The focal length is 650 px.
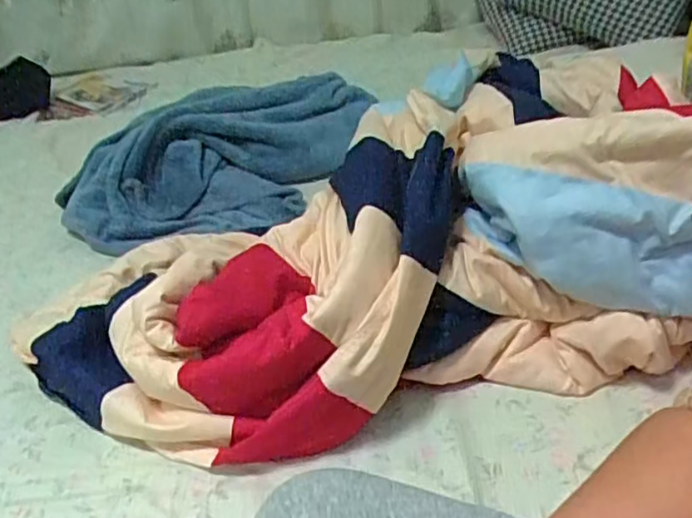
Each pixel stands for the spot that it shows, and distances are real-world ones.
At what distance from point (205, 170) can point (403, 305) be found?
0.542 m

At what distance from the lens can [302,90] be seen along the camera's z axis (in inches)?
42.56

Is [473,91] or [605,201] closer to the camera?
[605,201]

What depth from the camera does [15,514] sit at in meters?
0.615

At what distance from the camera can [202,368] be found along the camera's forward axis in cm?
59.5

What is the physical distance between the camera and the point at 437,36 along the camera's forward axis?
151.5cm

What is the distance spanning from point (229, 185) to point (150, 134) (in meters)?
0.148

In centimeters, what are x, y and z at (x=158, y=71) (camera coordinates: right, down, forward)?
(-48.0, -47.9, 166.7)

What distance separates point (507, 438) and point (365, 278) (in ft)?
0.708

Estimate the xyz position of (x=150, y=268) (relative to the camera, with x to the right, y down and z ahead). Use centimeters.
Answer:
(-25.2, 1.3, 84.1)

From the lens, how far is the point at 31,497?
0.630 m

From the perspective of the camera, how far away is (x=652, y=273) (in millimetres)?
607

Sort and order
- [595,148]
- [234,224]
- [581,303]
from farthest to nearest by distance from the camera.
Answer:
[234,224]
[581,303]
[595,148]

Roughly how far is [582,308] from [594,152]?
0.160 meters

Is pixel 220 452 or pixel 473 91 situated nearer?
pixel 220 452

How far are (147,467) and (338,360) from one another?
0.234 metres

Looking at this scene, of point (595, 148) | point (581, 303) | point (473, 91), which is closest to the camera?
point (595, 148)

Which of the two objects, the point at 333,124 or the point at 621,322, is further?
the point at 333,124

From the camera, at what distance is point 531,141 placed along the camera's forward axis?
611 millimetres

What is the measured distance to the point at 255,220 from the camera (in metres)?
1.001

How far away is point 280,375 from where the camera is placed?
23.37 inches

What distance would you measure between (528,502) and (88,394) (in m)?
0.445

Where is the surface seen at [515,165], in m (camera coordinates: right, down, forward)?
(0.161, -0.089, 0.623)
